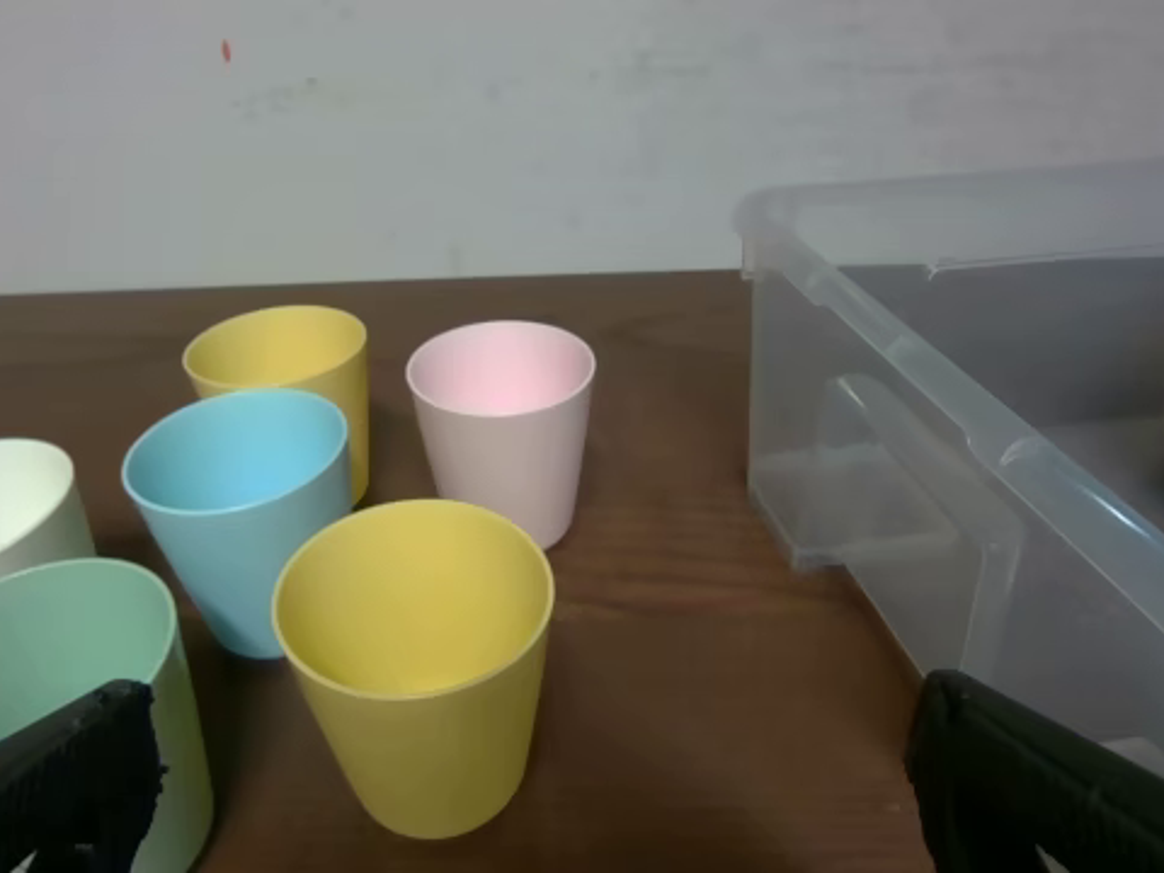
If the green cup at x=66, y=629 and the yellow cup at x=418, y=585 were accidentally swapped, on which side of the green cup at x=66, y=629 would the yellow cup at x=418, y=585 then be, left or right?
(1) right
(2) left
(2) left
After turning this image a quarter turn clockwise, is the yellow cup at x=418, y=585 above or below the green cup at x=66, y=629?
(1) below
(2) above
(1) below
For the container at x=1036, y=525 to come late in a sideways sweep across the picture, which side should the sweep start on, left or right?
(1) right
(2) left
(2) left
